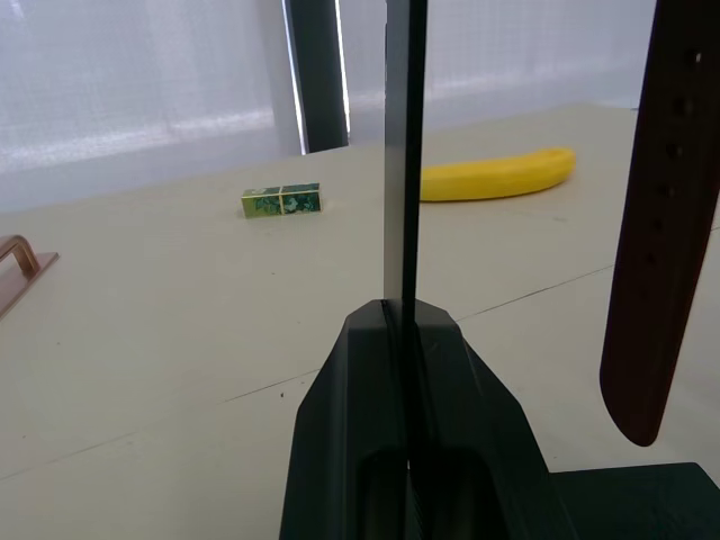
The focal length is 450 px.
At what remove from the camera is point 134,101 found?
623 mm

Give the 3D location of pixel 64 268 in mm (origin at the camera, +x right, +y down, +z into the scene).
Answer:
(-244, -1, 366)

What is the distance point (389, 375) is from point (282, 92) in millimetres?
710

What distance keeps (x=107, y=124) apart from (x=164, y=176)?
0.335 feet

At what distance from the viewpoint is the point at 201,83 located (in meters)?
0.649

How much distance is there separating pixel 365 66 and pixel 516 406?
733 millimetres

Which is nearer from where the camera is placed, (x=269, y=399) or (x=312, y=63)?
(x=269, y=399)

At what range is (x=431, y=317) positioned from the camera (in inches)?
3.10

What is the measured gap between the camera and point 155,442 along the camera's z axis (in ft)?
0.643

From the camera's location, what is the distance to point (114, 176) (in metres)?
0.651

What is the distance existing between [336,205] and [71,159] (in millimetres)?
438

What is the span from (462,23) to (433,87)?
0.109m

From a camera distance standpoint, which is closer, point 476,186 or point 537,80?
point 476,186

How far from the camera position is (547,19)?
770 millimetres

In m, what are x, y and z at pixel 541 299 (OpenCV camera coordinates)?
(0.109, 0.018, 0.261)

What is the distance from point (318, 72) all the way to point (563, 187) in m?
0.439

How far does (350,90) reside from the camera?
71.8 cm

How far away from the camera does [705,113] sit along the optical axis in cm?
7.1

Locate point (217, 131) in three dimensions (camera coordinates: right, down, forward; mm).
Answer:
(-218, -215, 685)

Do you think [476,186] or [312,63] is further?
[312,63]

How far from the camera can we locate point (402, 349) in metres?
0.074

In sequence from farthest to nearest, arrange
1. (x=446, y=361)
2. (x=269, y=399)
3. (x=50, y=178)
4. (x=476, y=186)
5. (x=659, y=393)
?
(x=50, y=178), (x=476, y=186), (x=269, y=399), (x=659, y=393), (x=446, y=361)

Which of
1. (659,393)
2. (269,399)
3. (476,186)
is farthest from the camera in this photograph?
(476,186)
